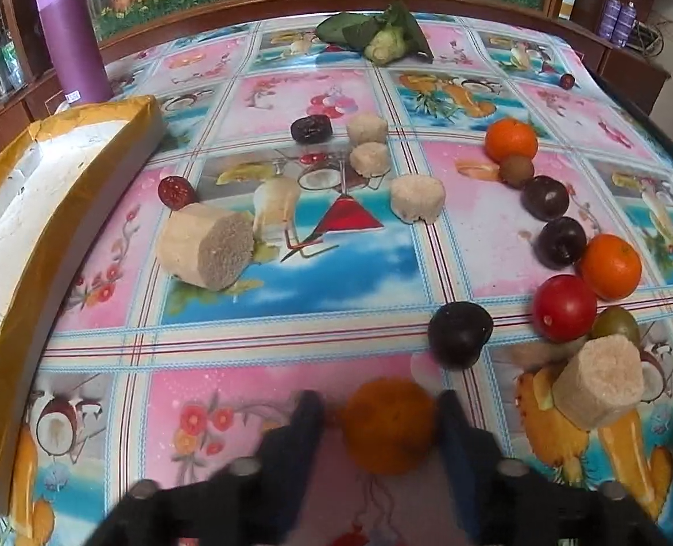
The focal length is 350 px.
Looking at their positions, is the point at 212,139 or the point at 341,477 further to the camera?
the point at 212,139

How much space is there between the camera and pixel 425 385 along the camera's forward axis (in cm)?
12.7

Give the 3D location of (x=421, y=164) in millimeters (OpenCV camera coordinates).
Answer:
(51, -69, 209)

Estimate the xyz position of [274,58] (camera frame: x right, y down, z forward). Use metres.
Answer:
(-0.079, -0.251, 0.353)

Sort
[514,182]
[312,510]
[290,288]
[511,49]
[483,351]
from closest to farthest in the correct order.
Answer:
[312,510] < [483,351] < [290,288] < [514,182] < [511,49]

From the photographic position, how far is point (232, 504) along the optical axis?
0.062 m

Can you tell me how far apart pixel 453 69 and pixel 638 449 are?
1.231ft

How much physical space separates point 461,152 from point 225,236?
0.162 metres

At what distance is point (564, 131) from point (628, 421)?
0.256 meters

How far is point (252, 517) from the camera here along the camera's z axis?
62 millimetres

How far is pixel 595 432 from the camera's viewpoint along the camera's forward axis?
0.106 meters

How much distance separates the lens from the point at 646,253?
16.4 centimetres

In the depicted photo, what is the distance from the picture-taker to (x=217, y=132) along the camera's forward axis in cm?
24.8

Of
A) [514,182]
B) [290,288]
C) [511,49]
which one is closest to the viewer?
[290,288]

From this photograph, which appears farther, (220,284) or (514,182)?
(514,182)

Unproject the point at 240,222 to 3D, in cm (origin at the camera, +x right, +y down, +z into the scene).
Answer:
(-4.3, -2.3, 15.5)

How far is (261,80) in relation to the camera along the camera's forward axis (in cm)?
30.6

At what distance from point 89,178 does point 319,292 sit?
6.16 inches

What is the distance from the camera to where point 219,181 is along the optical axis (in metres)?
0.207

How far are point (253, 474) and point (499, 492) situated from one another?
6.0 cm

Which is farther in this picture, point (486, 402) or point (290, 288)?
point (290, 288)

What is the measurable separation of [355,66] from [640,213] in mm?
296

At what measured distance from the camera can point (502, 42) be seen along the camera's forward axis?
0.373 meters
